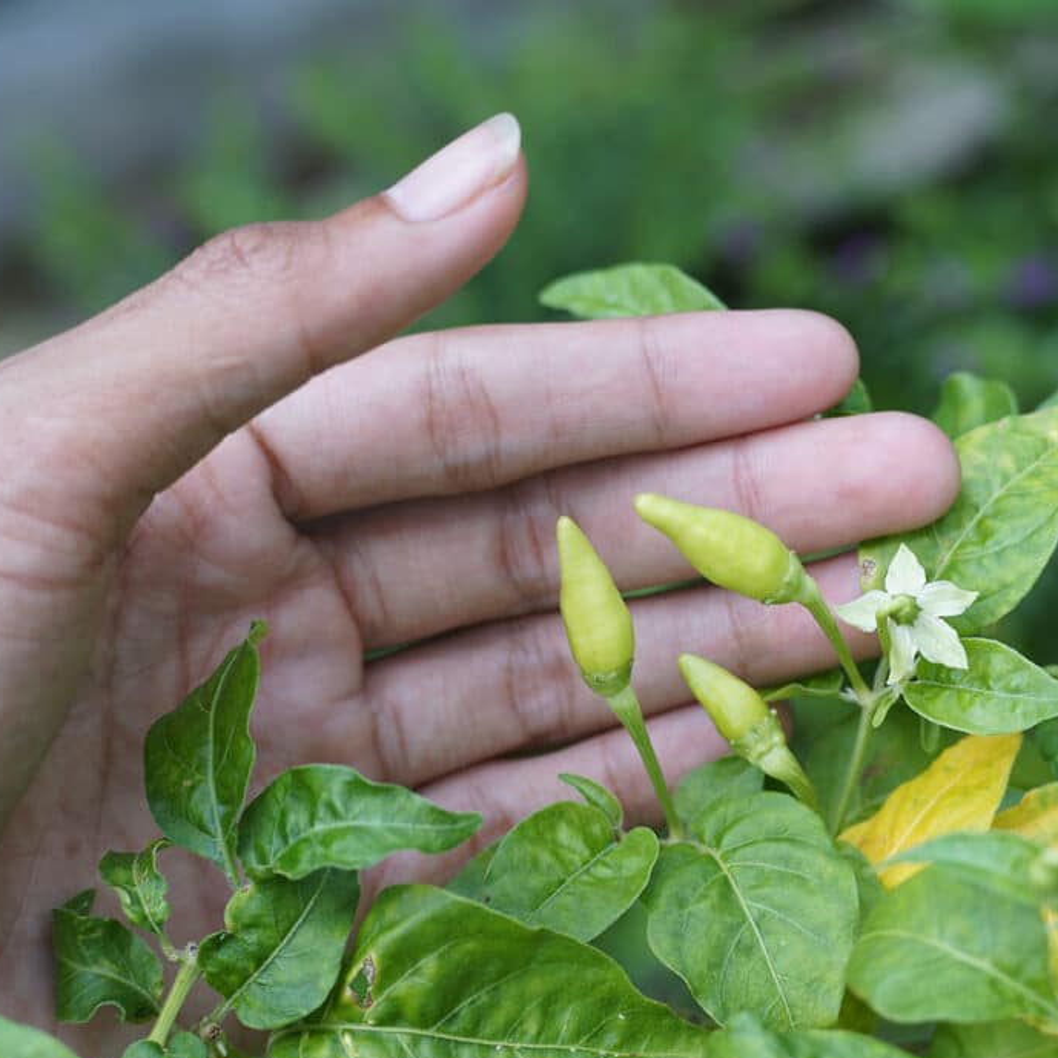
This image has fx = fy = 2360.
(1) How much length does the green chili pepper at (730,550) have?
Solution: 0.024 metres
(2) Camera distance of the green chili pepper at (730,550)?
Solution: 0.284 metres
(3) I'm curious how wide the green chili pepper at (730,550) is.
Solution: 0.009 metres
